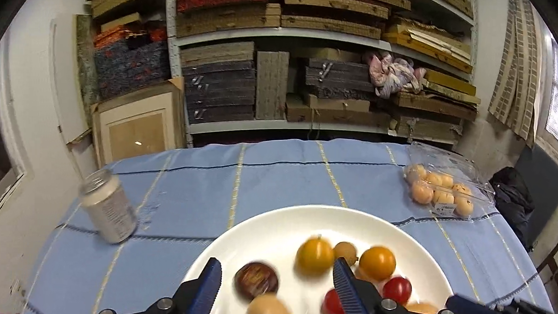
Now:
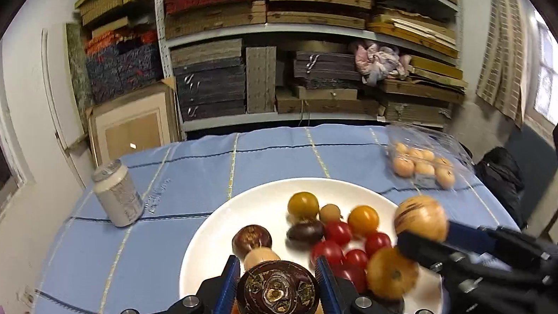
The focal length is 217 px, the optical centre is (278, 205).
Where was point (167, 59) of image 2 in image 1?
[176, 58]
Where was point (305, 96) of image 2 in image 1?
[316, 105]
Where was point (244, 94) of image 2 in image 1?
[253, 100]
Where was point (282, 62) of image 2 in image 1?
[294, 68]
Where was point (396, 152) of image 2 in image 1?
[414, 175]
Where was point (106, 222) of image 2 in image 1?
[97, 236]
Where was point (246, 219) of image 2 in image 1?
[251, 252]
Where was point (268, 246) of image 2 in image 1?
[274, 291]
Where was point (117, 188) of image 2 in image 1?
[107, 203]
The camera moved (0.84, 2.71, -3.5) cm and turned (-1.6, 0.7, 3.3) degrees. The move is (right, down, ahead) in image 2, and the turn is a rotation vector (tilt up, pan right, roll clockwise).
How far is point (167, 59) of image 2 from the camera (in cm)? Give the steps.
In image 1: (176, 58)
Lens distortion: too large to triangulate
Depth by eye ≈ 86.0 cm
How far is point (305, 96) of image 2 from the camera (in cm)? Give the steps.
In image 1: (316, 105)
Lens distortion: too large to triangulate
Depth by eye ≈ 108.4 cm
